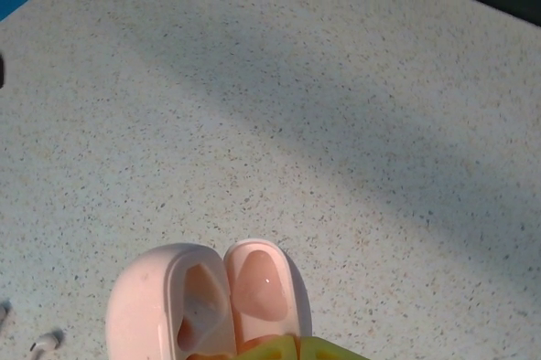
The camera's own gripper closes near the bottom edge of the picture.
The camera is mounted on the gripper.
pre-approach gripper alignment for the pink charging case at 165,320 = Left: 0.029 metres / up: 0.019 metres.
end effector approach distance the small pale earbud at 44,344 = 0.161 metres.
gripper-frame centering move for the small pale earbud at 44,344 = Left: 0.220 metres / down: 0.159 metres.
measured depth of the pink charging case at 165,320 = 0.078 metres.
